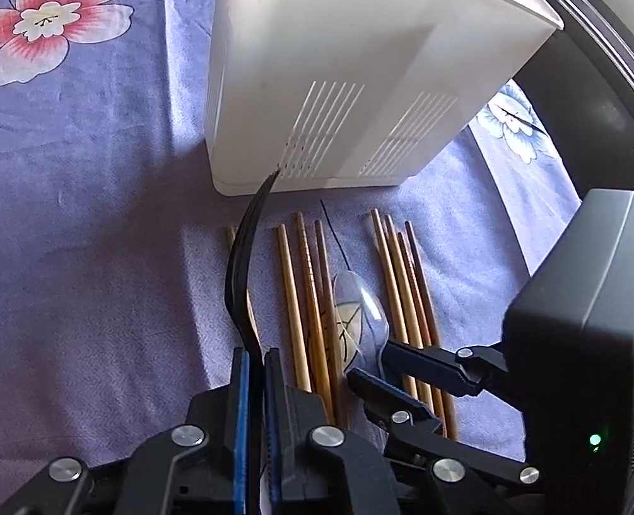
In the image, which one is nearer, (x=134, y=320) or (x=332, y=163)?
(x=134, y=320)

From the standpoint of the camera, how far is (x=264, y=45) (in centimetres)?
11.6

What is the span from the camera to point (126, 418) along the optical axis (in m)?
0.156

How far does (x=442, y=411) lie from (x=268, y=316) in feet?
0.389

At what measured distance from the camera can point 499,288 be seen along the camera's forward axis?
0.858ft

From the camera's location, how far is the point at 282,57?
0.123m

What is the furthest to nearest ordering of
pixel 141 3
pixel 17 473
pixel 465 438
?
1. pixel 141 3
2. pixel 465 438
3. pixel 17 473

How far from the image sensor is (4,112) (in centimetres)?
18.7

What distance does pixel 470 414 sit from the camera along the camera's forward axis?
219 millimetres

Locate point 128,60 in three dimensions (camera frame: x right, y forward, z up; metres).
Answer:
(-0.131, 0.232, 0.146)

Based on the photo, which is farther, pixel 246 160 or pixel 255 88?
pixel 246 160

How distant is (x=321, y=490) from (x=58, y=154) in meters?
0.227

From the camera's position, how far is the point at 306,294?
0.687 ft

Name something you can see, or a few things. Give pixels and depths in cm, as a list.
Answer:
- tabletop [36,231]: 17.1 cm
- white holder [352,61]: 13.2 cm

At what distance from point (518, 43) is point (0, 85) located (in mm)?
323

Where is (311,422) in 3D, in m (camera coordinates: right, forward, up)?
(0.000, 0.085, -0.038)

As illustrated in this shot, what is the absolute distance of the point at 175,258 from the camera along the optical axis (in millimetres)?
193

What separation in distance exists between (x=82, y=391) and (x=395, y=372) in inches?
6.36
